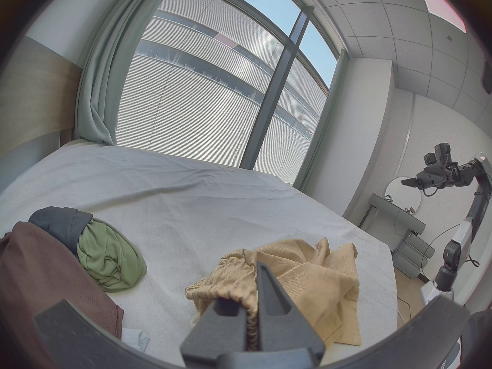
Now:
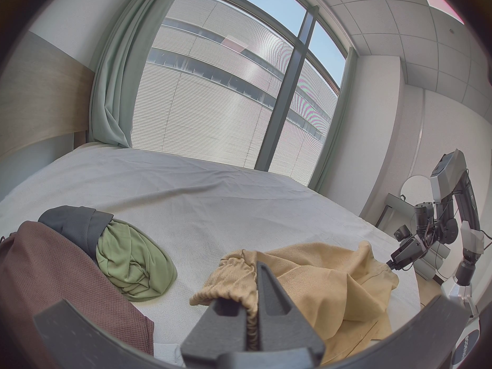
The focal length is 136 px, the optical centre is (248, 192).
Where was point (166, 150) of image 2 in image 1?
[154, 146]
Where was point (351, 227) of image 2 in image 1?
[330, 227]
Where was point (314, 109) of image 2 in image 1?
[305, 108]
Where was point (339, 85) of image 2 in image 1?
[328, 86]
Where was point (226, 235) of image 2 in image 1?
[197, 234]
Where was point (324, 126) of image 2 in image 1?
[313, 125]
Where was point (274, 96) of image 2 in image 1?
[264, 94]
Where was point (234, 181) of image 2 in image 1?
[214, 180]
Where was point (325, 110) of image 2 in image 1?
[315, 110]
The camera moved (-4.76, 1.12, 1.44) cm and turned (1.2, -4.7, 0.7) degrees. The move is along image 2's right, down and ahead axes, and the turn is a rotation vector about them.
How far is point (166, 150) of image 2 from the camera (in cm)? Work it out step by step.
In image 1: (154, 146)
Lens distortion: too large to triangulate
Depth by eye ≈ 95.8 cm
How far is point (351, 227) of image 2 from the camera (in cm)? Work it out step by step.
In image 1: (330, 227)
Lens distortion: too large to triangulate
Depth by eye ≈ 62.2 cm
